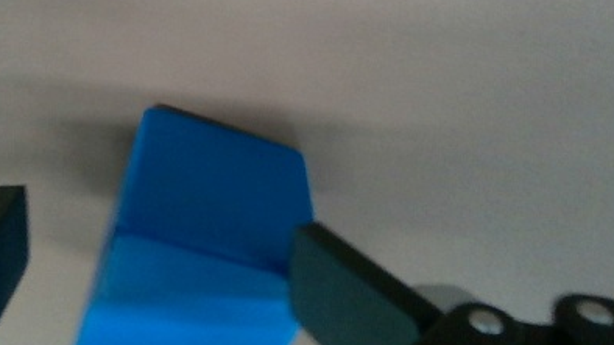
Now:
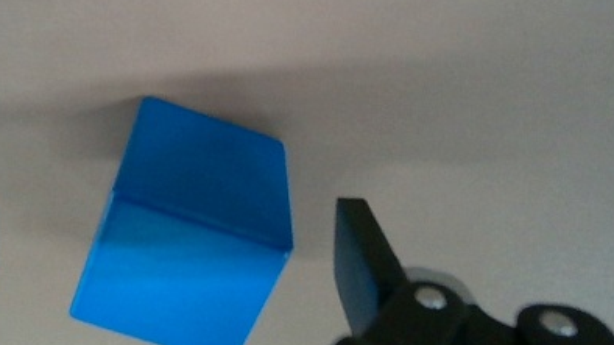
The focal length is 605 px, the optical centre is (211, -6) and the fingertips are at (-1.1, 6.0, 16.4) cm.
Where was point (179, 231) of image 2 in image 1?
[193, 265]
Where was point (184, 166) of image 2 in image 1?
[190, 188]
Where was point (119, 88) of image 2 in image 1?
[124, 98]
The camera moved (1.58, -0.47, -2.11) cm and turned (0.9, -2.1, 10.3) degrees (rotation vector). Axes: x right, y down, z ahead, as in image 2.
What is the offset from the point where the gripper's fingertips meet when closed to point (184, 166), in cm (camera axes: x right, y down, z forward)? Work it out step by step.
Same point in image 1: (190, 188)
Lens distortion: small
With the camera's turn undone = (190, 188) rotated by (-0.9, 2.1, -10.3) degrees = (248, 197)
Parallax in x = 248 - 184 = 64 px
Pixels from centre = 248 - 211 = 37 px
Depth = (focal length * move right - pixels from centre * move ahead) / parallax = (605 * 1.58 - 37 * (-2.11)) / 64 = (955.9 - (-78.07)) / 64 = 1033.97 / 64 = 16.2 cm
Right of the camera = (x - centre x) * depth / focal length = (184 - 211) * 16.2 / 605 = -0.7 cm
Down from the camera = (y - centre y) * depth / focal length = (166 - (-6)) * 16.2 / 605 = 4.6 cm
From the fingertips = (right, down, depth) - fingertips = (-0.7, 4.6, 16.2) - (-1.1, 6.0, 16.4) = (0.4, -1.4, -0.2) cm
Between the fingers? maybe
